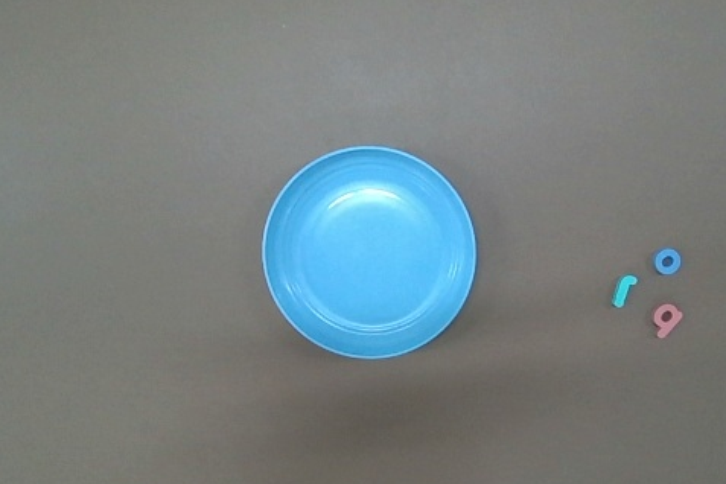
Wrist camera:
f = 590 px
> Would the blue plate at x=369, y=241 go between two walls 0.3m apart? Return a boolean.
True
